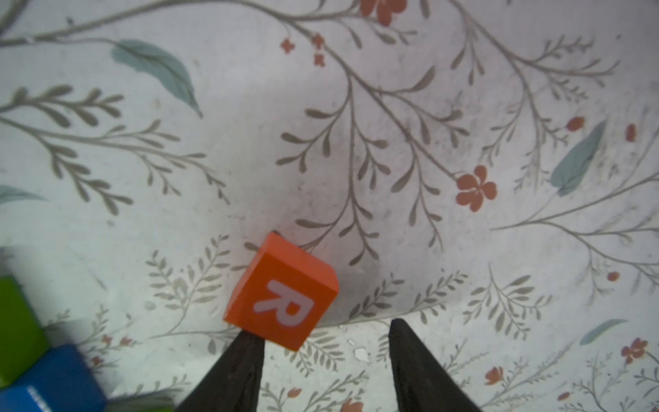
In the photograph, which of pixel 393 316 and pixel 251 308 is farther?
pixel 393 316

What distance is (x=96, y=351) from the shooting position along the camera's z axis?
0.089m

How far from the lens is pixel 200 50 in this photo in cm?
7.1

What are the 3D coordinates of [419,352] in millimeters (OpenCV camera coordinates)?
(30, 45, 74)

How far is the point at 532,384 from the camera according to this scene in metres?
0.135

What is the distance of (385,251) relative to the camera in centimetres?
9.8

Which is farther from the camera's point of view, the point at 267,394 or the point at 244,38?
the point at 267,394

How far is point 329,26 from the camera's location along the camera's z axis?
0.075 meters

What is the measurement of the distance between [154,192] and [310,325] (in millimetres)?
69

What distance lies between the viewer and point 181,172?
0.078 m

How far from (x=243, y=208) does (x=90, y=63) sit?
58 millimetres

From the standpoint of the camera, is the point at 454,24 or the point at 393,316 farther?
the point at 393,316

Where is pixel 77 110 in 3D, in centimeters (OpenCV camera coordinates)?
(-7.5, -2.6, 7.0)

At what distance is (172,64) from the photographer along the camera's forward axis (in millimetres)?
71

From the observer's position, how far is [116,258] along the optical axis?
3.22 inches

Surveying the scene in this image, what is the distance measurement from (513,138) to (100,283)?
167mm

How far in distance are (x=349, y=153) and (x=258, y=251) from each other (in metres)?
0.048

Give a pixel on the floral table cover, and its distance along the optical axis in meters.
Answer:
(464, 107), 0.088 meters
